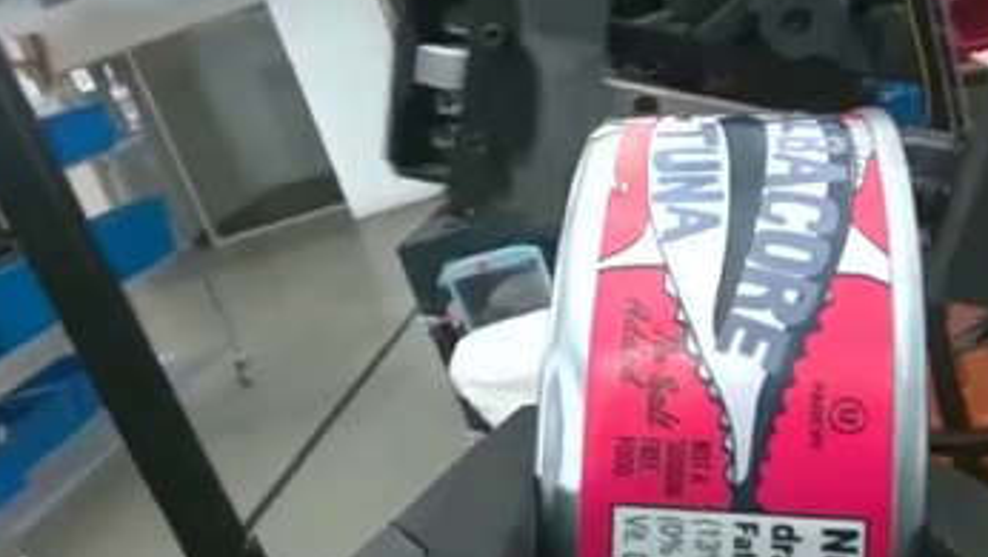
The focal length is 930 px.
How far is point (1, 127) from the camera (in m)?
0.555
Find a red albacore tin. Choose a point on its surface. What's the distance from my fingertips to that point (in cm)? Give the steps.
Where the fingertips would meet: pixel (702, 448), depth ≈ 10.9 cm
Red albacore tin: pixel (735, 387), depth ≈ 8.1 cm
Ahead = object depth - fingertip depth = 8.1 - 10.9 = -2.8 cm
Right of the fingertips ≈ 0.0 cm
Down from the fingertips ≈ -1.0 cm
Distance = √(ahead² + right² + down²) = √((-2.8)² + 0.0² + (-1.0)²) = 3.0 cm
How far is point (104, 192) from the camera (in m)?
4.554
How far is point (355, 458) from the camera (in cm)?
361.0
